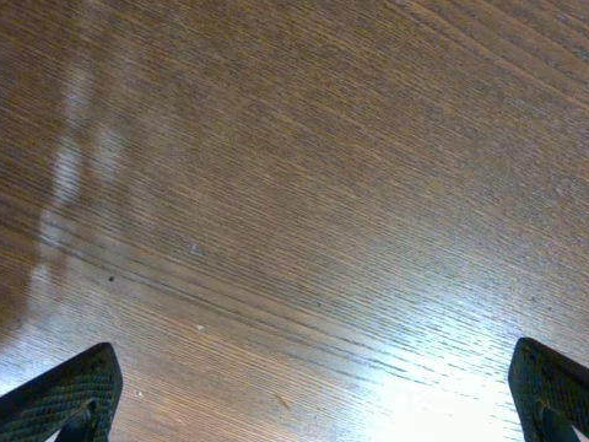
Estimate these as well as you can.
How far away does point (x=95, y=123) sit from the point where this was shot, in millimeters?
Roughly 186 millimeters
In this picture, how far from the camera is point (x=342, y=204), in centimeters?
Roughly 18.6 centimeters
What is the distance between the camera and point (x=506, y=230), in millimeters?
Roughly 181 millimeters
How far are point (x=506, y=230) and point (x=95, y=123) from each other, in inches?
Roughly 7.7 inches
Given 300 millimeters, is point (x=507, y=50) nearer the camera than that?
Yep
